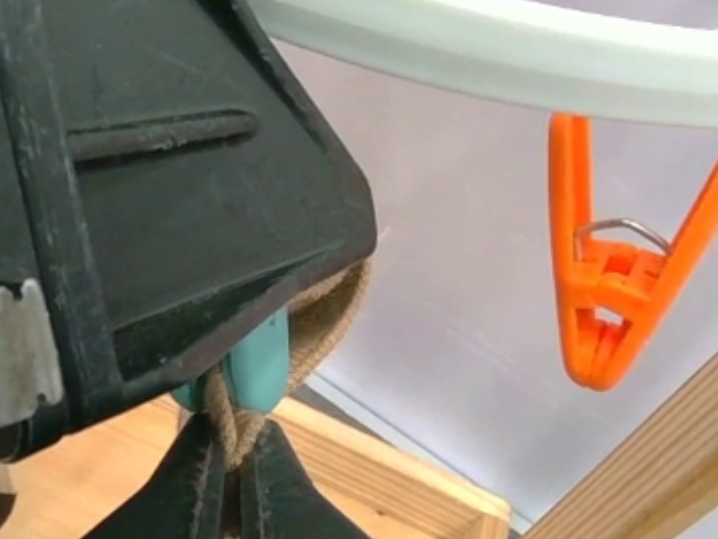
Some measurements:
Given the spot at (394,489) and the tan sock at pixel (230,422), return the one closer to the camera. The tan sock at pixel (230,422).
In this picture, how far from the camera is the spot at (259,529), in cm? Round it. 9 cm.
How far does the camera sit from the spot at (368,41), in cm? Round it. 12 cm.
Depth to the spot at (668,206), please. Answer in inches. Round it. 19 in.
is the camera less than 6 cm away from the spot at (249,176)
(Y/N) N.
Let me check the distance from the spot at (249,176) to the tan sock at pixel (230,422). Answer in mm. 37 mm.
